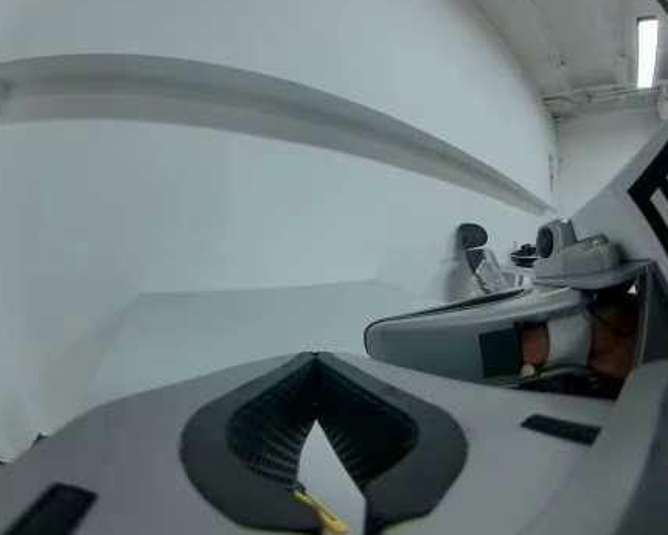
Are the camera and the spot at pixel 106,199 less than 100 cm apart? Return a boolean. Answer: True
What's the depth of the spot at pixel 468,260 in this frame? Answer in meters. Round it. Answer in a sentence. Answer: Measured from the camera, the spot at pixel 468,260 is 1.32 m away.
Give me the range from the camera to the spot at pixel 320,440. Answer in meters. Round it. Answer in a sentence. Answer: The estimated depth of the spot at pixel 320,440 from the camera is 0.27 m.
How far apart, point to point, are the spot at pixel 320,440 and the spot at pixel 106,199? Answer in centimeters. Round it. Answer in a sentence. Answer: The spot at pixel 106,199 lies at a distance from the spot at pixel 320,440 of about 84 cm.
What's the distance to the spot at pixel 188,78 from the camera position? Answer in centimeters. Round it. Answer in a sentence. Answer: From where the picture was taken, the spot at pixel 188,78 is about 52 cm away.
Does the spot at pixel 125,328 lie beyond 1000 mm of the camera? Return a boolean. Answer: False
